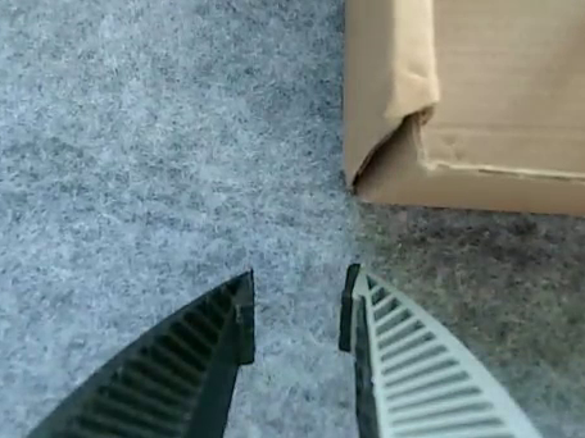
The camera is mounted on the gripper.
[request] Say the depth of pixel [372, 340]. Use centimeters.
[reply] It's roughly 10.0 cm from the lens.
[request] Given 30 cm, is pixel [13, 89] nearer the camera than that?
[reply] Yes.
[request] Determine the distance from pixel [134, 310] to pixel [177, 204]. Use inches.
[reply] Somewhere around 1.1 in.
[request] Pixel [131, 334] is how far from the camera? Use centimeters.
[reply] The depth is 13.8 cm.
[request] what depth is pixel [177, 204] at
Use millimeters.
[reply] Somewhere near 143 mm.
